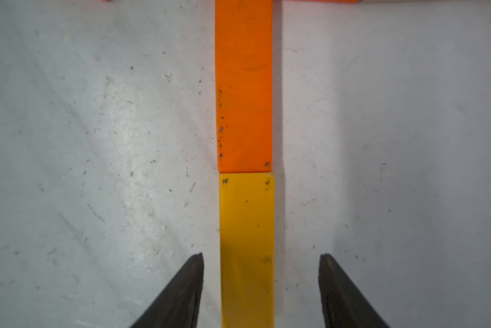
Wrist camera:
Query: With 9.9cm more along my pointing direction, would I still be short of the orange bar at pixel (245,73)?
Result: No.
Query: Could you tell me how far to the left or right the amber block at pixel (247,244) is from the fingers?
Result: 0.8cm left.
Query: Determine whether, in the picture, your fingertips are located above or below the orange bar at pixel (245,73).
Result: Below.
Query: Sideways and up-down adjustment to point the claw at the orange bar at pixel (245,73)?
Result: 0.9cm left, 7.3cm up.
